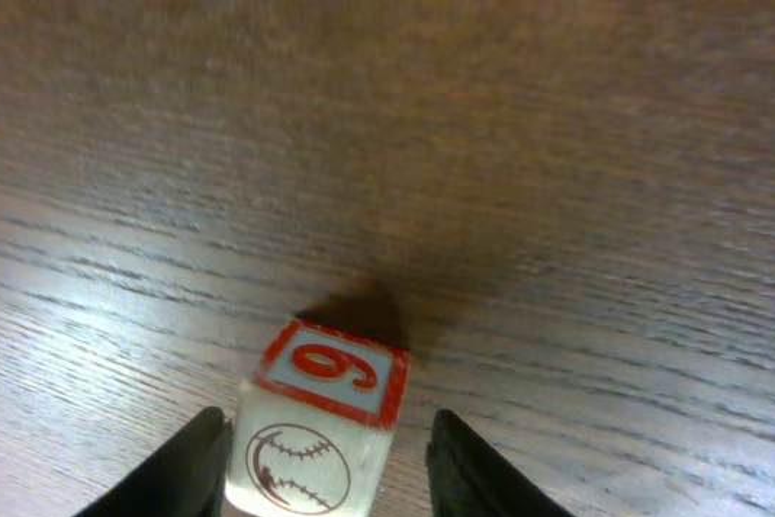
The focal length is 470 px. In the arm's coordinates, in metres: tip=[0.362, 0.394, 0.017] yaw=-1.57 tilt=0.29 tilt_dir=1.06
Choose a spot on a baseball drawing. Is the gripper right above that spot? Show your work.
Baseball drawing: at (295, 462)
Spot straight below the gripper: (324, 433)
Gap right in the image ≈ -0.003 m
Gap up in the image ≈ 0.001 m
Image right, in the arm's axes = (cos(yaw), sin(yaw)) = (cos(-1.57), sin(-1.57)) = (0.001, -1.000)
Image up, in the arm's axes = (-sin(yaw), cos(yaw)) = (1.000, 0.001)
Move = gap right * image right + gap up * image up = -0.003 * (0.001, -1.000) + 0.001 * (1.000, 0.001) = (0.001, 0.003) m
Target = tip + move = (0.362, 0.394) + (0.001, 0.003) = (0.363, 0.397) m
Length of the move = sqrt(0.001^2 + 0.003^2) = 0.003 m
Lined up (within 0.02 m)? 0.003 < 0.02, so yes
